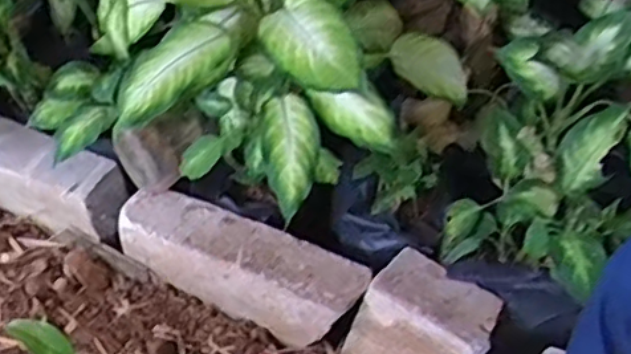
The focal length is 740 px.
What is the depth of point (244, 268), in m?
0.894
